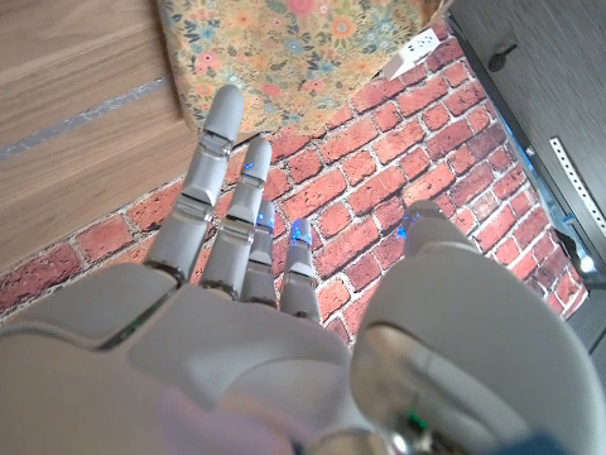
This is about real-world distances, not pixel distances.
The distance from point (469, 173) to point (350, 166) is 38.0 cm.
Comparing point (469, 173) and point (171, 94), the smaller distance from the camera belongs to point (171, 94).
Taking depth into account, point (470, 229) and point (378, 94) are 42.9 cm apart.
The photo places point (436, 135) at a depth of 82.4 cm.
Point (378, 94) has a depth from the camera of 78.9 cm.
Out of point (534, 77) and point (470, 229), the one further from the camera is point (534, 77).
The camera is separated from point (350, 166) by 71.6 cm.
